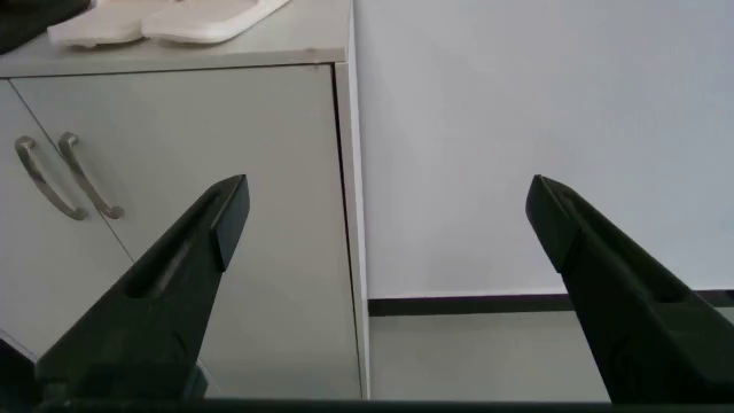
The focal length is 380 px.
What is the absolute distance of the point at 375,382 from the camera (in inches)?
25.66

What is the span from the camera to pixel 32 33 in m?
0.33

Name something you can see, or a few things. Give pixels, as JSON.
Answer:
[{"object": "handles", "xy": [84, 182]}]
